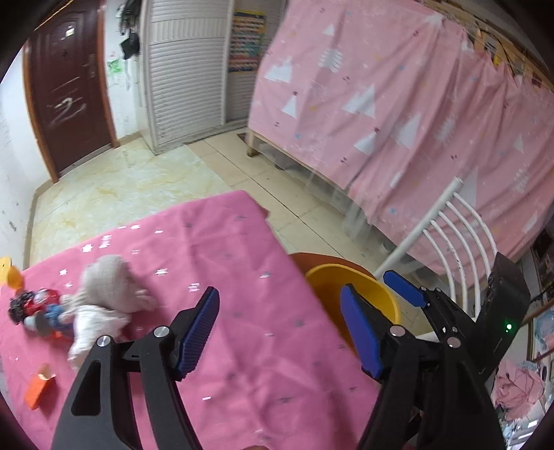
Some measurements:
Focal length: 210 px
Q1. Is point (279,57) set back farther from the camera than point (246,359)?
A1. yes

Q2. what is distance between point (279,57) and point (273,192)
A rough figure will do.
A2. 1.00 m

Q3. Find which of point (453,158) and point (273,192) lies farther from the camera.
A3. Point (273,192) is farther.

